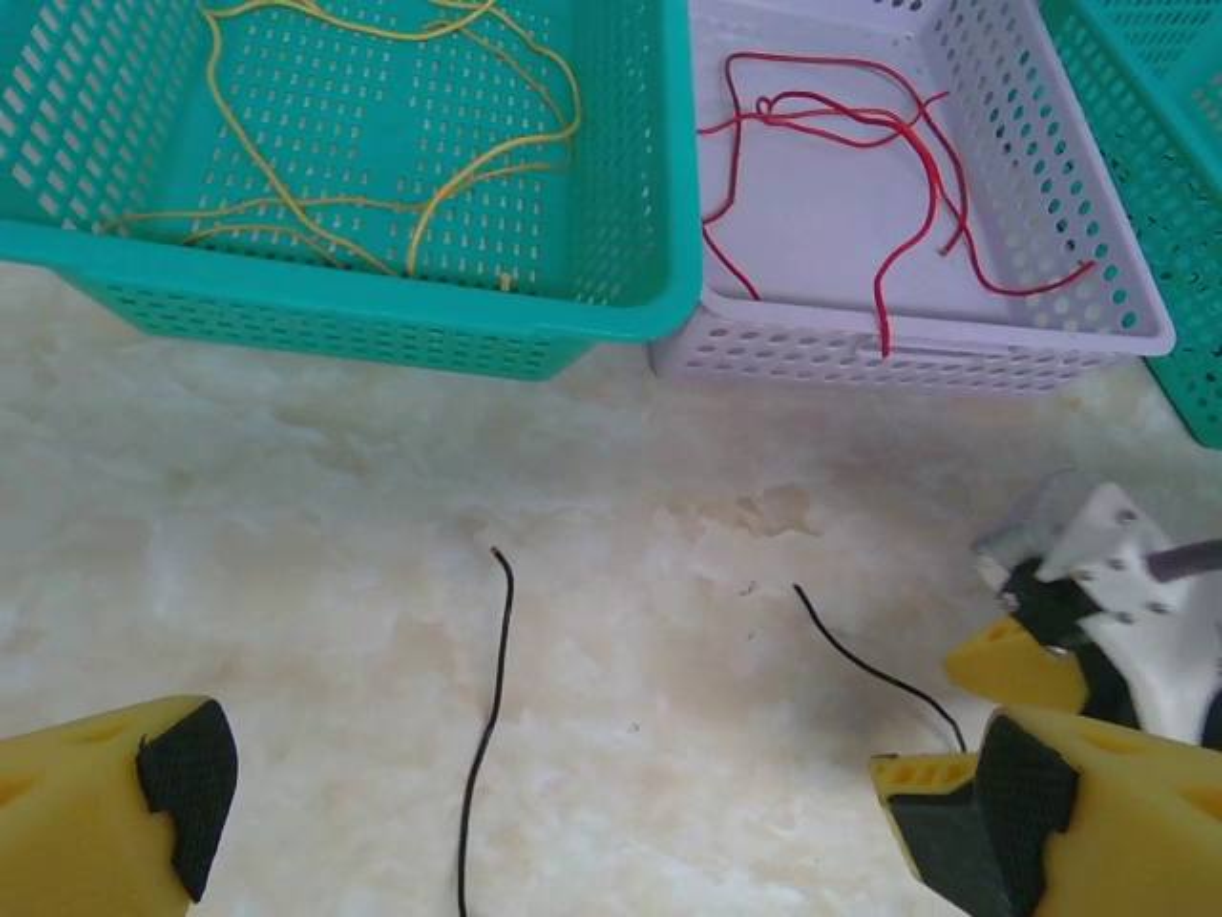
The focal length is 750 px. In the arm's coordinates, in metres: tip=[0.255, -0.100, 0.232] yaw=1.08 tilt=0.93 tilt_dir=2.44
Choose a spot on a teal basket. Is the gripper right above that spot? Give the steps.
Teal basket: pixel (111, 125)
Where the gripper would land: (450, 792)
Gap right in the picture ≈ -0.169 m
Gap up in the picture ≈ 0.254 m
Picture right, in the arm's axes = (cos(yaw), sin(yaw)) = (cos(1.08), sin(1.08)) = (0.471, 0.882)
Picture up, in the arm's axes = (-sin(yaw), cos(yaw)) = (-0.882, 0.471)
Move = gap right × picture right + gap up × picture up = -0.169 × (0.471, 0.882) + 0.254 × (-0.882, 0.471) = (-0.304, -0.029) m
Target = tip + move = (0.255, -0.100) + (-0.304, -0.029) = (-0.049, -0.129) m
Length of the move = √((-0.304)² + (-0.029)²) = 0.305 m
Lined up (within 0.02 m)? 0.305 ≥ 0.02, so no
